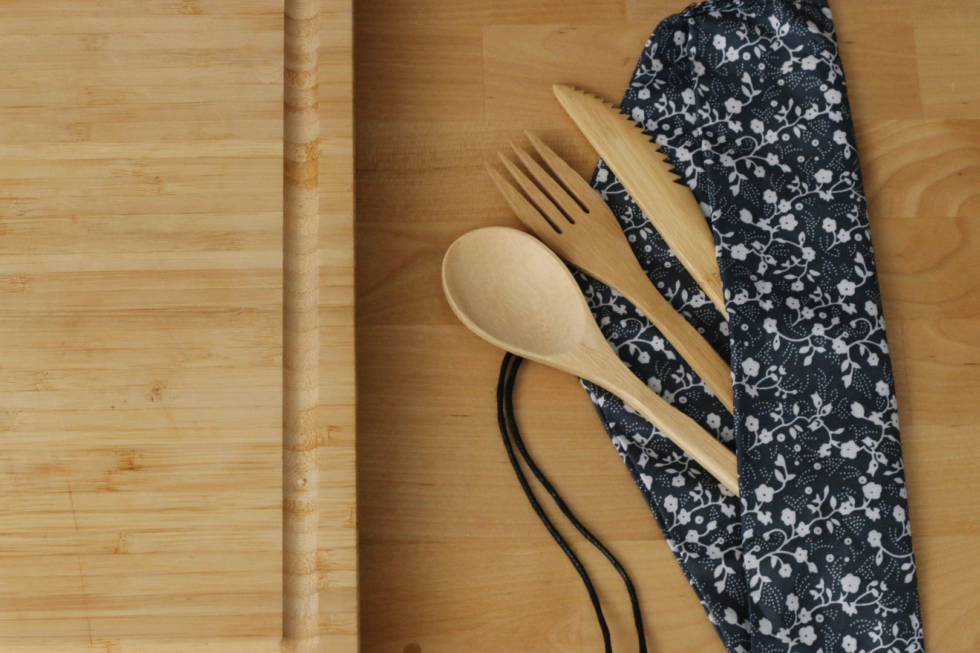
From the image, the width of the bamboo knife is estimated at 1.7 cm.
The fork handle near (679, 334) appears at a camera distance of 37.4 cm.
